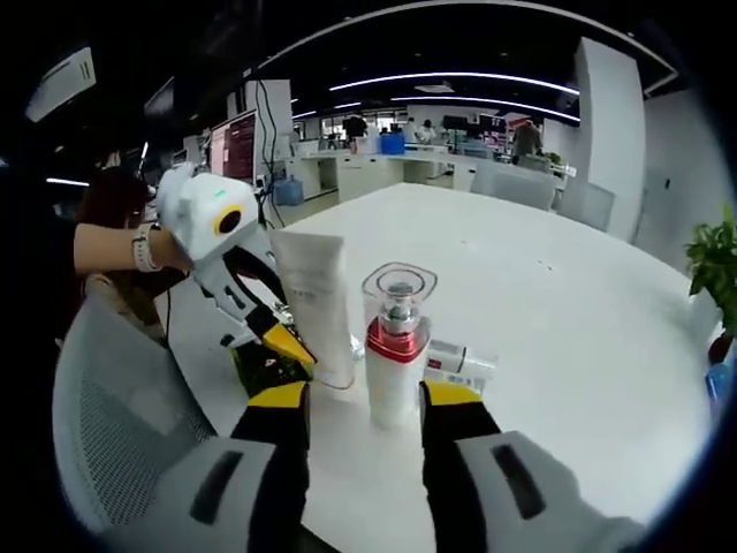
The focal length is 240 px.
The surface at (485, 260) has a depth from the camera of 47.4 cm.
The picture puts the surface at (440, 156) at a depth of 264.9 cm.
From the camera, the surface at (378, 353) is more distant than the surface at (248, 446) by 9.9 cm.
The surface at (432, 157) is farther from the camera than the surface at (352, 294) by 207.4 cm.
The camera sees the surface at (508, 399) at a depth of 21.5 cm.
